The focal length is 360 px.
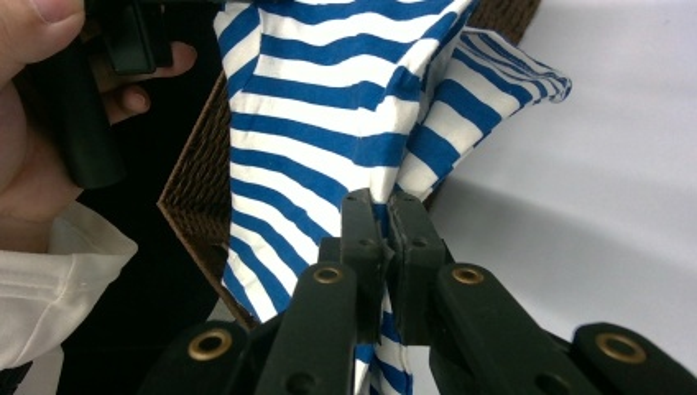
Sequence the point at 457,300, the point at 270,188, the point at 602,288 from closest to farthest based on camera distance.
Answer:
the point at 457,300, the point at 270,188, the point at 602,288

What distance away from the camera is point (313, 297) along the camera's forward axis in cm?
6.6

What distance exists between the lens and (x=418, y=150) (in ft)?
0.422

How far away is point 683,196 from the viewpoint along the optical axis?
8.66 inches

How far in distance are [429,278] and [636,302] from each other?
0.220 meters

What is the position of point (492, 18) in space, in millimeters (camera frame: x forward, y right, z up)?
(278, 114, 141)

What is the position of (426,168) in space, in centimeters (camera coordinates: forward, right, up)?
(12.6, 2.8, 1.0)

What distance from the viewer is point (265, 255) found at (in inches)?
7.49

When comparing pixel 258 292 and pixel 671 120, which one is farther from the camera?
pixel 671 120

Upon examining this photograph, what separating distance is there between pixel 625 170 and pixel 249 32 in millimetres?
258

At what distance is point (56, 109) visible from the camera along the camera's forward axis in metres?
0.165

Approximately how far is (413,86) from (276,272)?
118 mm

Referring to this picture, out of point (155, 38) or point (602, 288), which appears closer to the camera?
point (155, 38)

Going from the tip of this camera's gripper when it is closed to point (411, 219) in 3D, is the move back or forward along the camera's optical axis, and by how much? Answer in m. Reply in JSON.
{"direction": "back", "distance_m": 0.023}

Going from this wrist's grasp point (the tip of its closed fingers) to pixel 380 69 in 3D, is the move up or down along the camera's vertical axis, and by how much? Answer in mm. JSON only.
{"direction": "up", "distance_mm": 59}

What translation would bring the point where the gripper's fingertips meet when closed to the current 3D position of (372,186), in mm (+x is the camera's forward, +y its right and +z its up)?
(9, 0, 12)

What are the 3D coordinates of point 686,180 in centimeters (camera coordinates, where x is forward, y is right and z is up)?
(22.1, 21.2, 1.1)

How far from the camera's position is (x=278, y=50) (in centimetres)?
18.3

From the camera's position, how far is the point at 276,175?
0.607 ft

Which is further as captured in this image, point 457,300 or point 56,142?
point 56,142

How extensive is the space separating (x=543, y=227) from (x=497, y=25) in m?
0.165

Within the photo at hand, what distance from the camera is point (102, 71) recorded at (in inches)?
7.13

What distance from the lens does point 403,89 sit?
109mm

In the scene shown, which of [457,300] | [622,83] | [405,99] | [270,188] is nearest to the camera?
[457,300]

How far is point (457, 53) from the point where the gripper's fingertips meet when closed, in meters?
0.086

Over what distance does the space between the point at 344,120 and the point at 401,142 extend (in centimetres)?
5.5

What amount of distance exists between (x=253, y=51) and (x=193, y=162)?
0.274 m
